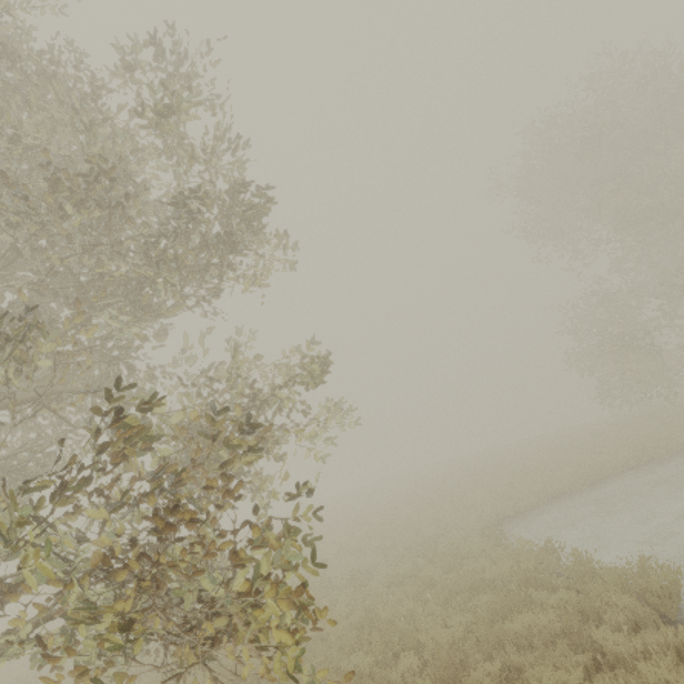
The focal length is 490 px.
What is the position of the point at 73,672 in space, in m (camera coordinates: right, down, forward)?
(-2.33, 2.86, 3.98)

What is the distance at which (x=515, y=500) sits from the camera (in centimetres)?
1777

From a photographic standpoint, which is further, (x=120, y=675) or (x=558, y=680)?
(x=558, y=680)

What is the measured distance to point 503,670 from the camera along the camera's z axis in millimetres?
6508

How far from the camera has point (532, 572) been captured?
8777 mm

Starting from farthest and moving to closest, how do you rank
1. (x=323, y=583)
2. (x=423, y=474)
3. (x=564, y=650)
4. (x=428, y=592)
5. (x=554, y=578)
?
(x=423, y=474) > (x=323, y=583) > (x=428, y=592) > (x=554, y=578) > (x=564, y=650)

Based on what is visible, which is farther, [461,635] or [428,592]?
[428,592]

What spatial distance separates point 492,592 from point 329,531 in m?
16.4

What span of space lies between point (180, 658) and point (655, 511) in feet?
42.1

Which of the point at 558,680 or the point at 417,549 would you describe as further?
the point at 417,549

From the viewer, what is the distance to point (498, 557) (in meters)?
11.5

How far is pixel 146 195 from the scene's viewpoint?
320 inches

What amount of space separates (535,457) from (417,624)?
66.8 feet

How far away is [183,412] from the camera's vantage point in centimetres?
486

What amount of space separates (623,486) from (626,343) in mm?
8371

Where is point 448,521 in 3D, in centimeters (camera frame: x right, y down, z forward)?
(366, 633, 1708)

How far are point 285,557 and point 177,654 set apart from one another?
1.18 metres

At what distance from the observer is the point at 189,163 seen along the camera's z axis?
280 inches

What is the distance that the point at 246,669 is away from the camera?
3881mm

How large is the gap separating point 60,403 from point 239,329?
3.26 metres

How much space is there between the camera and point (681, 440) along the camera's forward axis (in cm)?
1894

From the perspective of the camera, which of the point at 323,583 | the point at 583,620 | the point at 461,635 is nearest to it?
the point at 583,620
